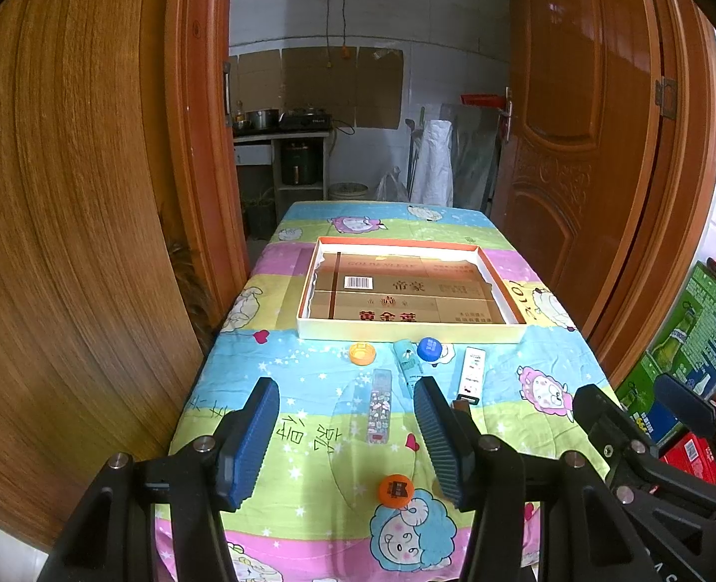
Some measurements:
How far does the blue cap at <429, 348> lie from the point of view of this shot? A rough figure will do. 0.35 m
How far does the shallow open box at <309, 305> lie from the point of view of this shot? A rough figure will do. 0.43 m
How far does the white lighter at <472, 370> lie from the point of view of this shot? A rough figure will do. 0.33 m
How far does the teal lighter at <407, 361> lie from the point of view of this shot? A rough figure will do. 0.34 m
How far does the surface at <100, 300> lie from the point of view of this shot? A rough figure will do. 0.17 m
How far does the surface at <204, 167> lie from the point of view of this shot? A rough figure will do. 0.33 m
